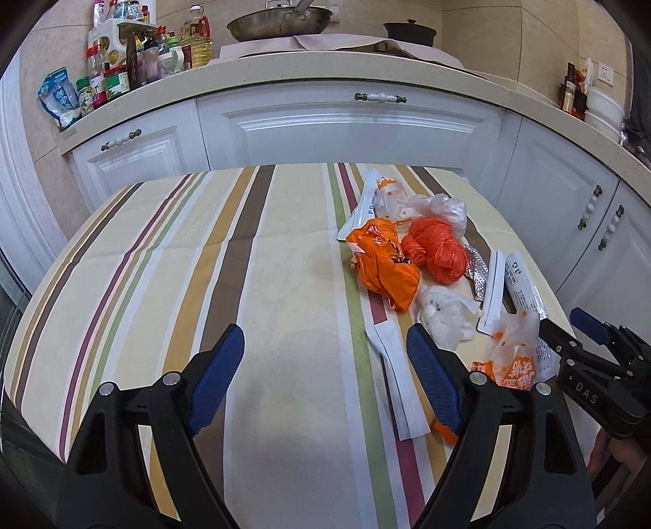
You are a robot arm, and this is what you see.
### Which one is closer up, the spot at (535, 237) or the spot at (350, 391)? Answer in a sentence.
For the spot at (535, 237) versus the spot at (350, 391), closer to the camera is the spot at (350, 391).

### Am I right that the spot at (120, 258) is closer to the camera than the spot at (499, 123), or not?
Yep

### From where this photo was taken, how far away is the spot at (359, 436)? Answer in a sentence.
From the look of it, the spot at (359, 436) is 136 mm from the camera.

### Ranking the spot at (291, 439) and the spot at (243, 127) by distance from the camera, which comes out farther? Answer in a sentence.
Comparing the spot at (243, 127) and the spot at (291, 439), the more distant object is the spot at (243, 127).

